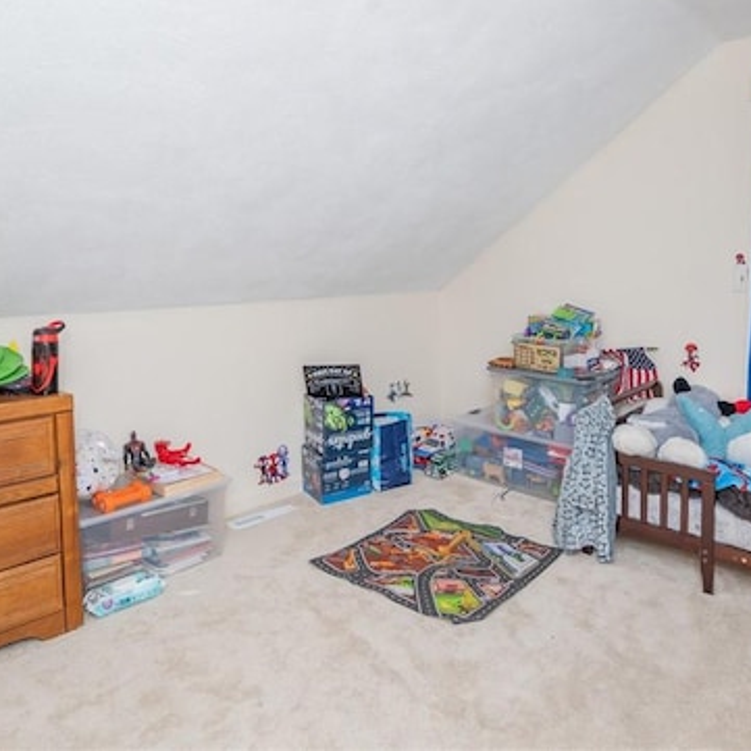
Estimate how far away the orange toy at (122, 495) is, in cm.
244.5
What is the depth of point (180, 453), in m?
2.83
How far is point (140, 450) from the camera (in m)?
2.72
